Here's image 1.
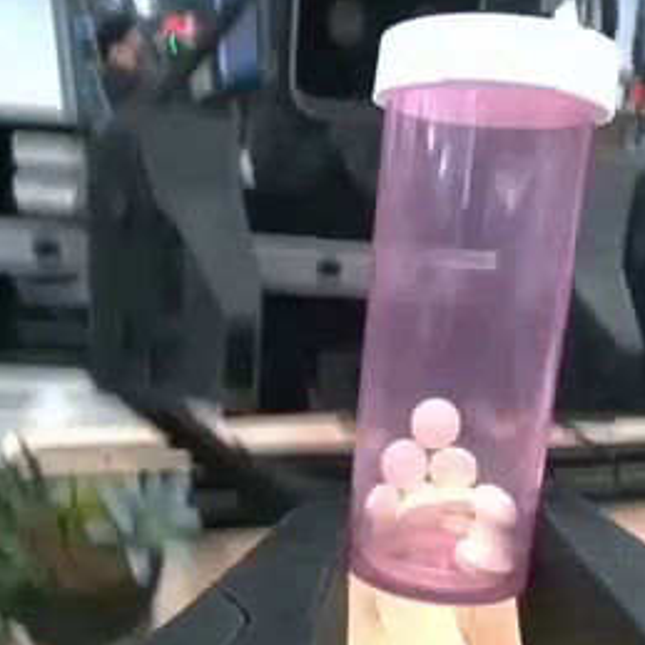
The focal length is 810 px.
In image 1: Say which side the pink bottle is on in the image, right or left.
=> right
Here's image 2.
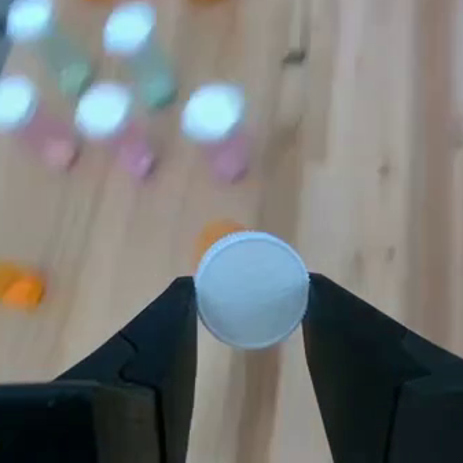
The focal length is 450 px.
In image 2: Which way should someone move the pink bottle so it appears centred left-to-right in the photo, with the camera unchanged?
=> right
